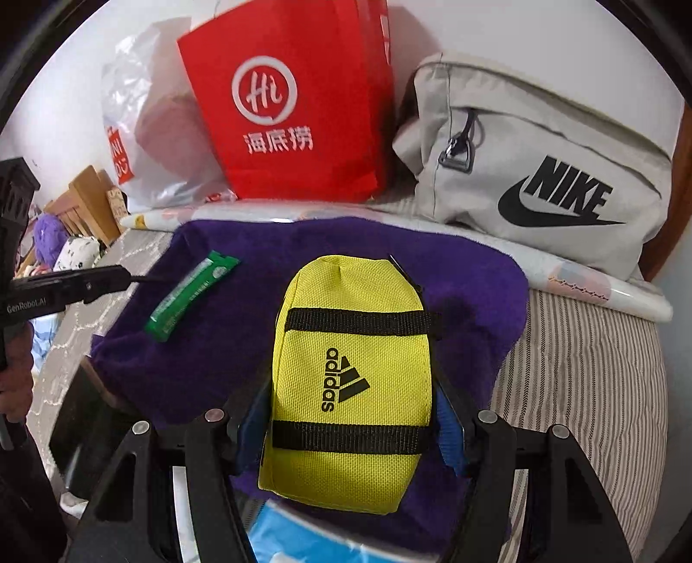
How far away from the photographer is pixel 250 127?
0.835 ft

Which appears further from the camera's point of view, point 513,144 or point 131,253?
point 131,253

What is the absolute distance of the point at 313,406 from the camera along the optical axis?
89 millimetres

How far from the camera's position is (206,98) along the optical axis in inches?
8.95

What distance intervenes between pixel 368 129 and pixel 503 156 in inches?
5.26

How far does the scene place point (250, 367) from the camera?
0.646ft

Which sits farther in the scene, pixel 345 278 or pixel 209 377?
pixel 209 377

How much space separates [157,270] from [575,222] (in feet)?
1.423

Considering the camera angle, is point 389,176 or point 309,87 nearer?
point 309,87

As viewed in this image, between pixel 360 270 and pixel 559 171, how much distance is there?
20.4 cm

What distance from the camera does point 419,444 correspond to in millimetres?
84

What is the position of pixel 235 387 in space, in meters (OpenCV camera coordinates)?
(-0.092, 0.073, 0.187)

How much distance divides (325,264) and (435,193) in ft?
0.552

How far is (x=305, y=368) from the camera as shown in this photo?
0.096m

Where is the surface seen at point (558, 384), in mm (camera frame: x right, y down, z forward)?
(173, 75, 164)

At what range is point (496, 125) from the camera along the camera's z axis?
17.3cm

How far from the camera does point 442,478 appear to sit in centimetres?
11.5
